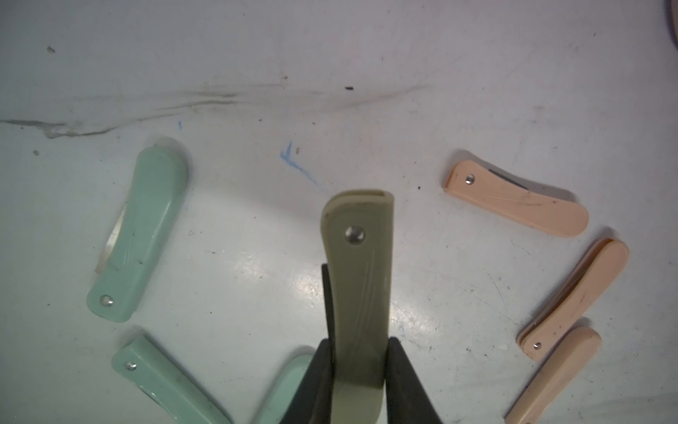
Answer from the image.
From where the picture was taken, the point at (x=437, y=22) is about 0.127 m away.
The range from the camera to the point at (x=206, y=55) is 0.118 m.
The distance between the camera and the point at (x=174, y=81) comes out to 0.119 m.
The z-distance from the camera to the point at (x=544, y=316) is 0.178 m.
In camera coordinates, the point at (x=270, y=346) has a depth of 0.159 m.
